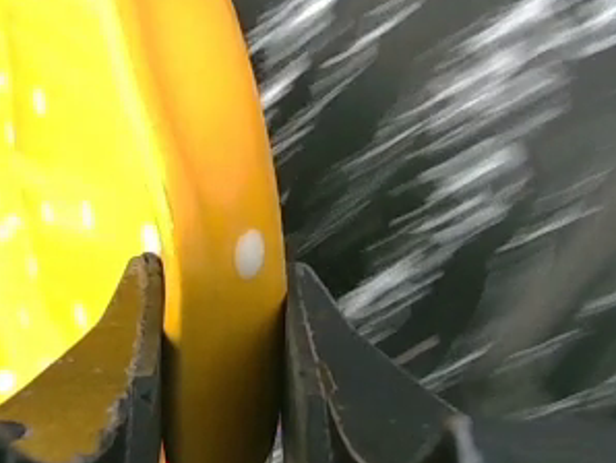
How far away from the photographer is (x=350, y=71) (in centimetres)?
43.8

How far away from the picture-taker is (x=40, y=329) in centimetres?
22.7

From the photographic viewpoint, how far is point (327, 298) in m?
0.126

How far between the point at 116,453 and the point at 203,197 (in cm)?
4.2

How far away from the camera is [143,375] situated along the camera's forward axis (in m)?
0.098

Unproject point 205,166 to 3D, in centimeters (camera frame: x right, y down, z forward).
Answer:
(-1.4, -0.9, 11.1)

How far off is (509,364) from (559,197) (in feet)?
0.290

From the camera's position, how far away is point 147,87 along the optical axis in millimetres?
106

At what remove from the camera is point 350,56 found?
1.444 ft

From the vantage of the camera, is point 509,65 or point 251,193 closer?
point 251,193

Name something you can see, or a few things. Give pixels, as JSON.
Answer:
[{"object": "plate", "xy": [56, 106]}]

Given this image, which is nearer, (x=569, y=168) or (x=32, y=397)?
(x=32, y=397)

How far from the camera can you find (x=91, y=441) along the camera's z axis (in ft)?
0.241

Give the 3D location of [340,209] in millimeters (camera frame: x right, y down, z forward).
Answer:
(16, -12, 423)

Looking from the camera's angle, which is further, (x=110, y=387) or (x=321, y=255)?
(x=321, y=255)

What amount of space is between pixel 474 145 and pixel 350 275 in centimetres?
9.4

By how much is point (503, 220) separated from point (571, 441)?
393mm

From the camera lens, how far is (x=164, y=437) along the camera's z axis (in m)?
0.113
